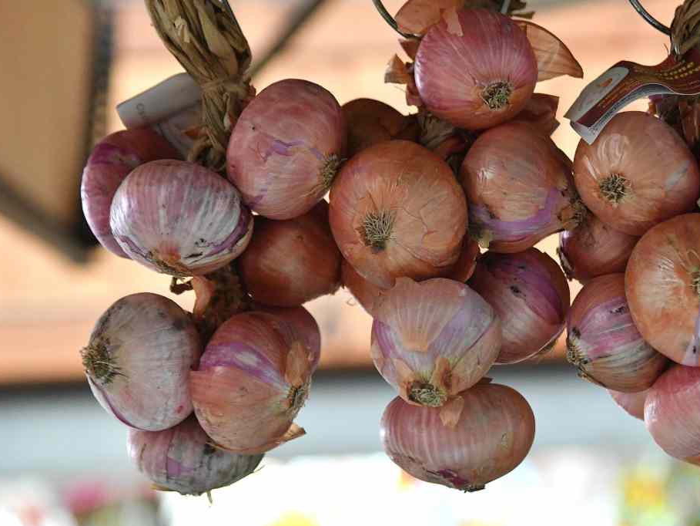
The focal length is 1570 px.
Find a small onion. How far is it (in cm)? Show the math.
Pixel: (461, 436)
Opposite edges: (384, 446), (532, 429)
Span in pixels = sqrt((532 - 384)^2 + (446 - 429)^2) = 149 px
Real span: about 6.1 cm
Depth = focal length * real span / span in pixels = 1570 * 6.1 / 149 = 64.3 cm
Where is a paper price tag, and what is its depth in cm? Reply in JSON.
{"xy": [638, 88], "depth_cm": 63.3}
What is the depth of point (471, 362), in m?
0.622
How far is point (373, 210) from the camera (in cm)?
62.4
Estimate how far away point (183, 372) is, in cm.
63.7
